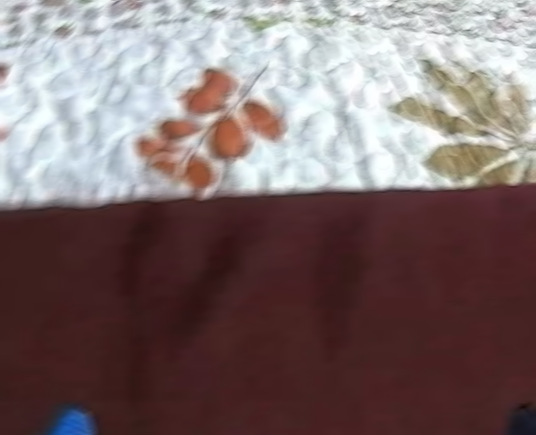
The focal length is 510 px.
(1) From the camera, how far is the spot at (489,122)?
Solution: 0.305 m
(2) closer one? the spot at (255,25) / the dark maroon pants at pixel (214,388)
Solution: the dark maroon pants at pixel (214,388)
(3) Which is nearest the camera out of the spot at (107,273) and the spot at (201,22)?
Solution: the spot at (107,273)
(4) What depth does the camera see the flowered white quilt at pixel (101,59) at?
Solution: 0.274 m
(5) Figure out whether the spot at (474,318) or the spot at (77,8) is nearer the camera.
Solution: the spot at (474,318)
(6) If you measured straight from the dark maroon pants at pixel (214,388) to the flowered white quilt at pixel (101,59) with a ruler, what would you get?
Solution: 0.195 m
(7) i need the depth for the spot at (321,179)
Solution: 0.256 m
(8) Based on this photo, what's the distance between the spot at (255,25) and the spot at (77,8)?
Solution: 0.117 m
